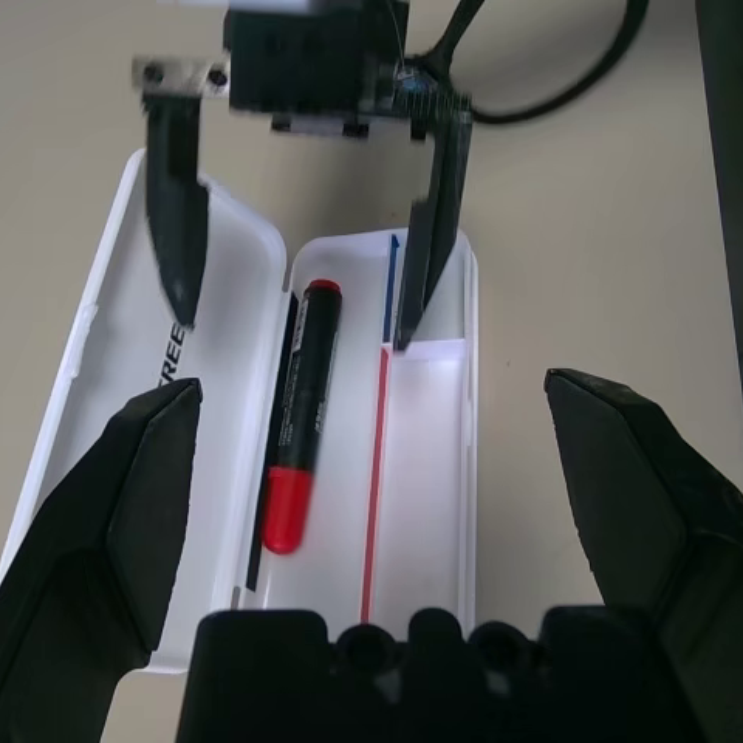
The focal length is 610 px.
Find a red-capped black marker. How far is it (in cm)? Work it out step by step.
Position in the image: (299, 417)
Edges: (276, 553), (322, 281)
Apparent size = sqrt((322 - 276)^2 + (553 - 281)^2) = 276 px
Real size: about 12.4 cm
Distance = focal length * real size / apparent size = 610 * 12.4 / 276 = 27.4 cm
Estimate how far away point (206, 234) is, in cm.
21.7
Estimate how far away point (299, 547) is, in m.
0.243
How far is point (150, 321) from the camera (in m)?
0.239
